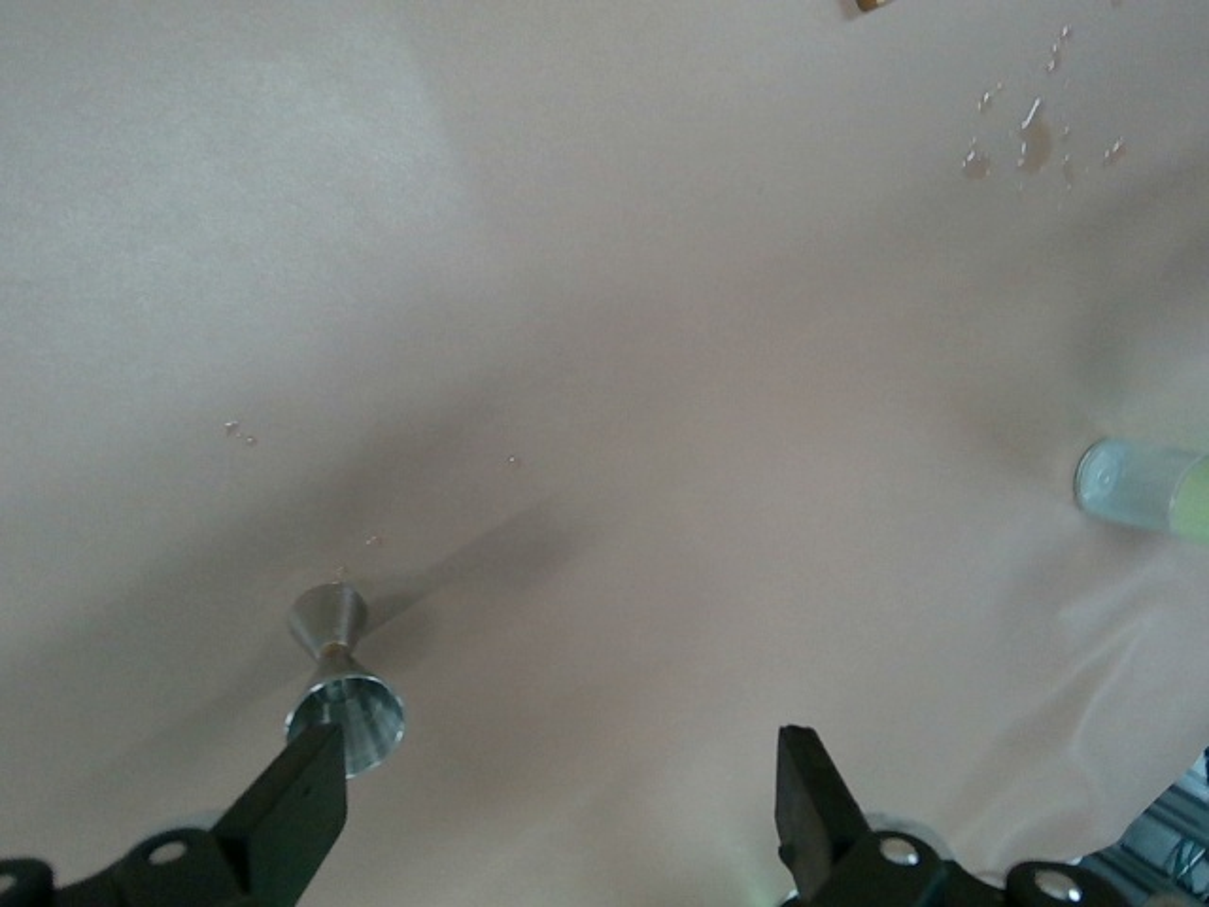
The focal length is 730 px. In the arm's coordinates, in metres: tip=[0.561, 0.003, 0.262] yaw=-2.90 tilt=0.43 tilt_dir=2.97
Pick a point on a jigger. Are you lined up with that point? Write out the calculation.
Jigger: at (346, 684)
Where the gripper would land: (401, 462)
Error right in the picture ≈ -0.043 m
Error up in the picture ≈ -0.067 m
Picture right, in the arm's axes = (cos(yaw), sin(yaw)) = (cos(-2.90), sin(-2.90)) = (-0.971, -0.239)
Picture up, in the arm's axes = (-sin(yaw), cos(yaw)) = (0.239, -0.971)
Move = error right × picture right + error up × picture up = -0.043 × (-0.971, -0.239) + (-0.067) × (0.239, -0.971) = (0.026, 0.075) m
New position = tip + move = (0.561, 0.003) + (0.026, 0.075) = (0.587, 0.078) m
Distance to move = √(0.026² + 0.075²) = 0.079 m
Lined up (within 0.02 m)? 0.079 ≥ 0.02, so no
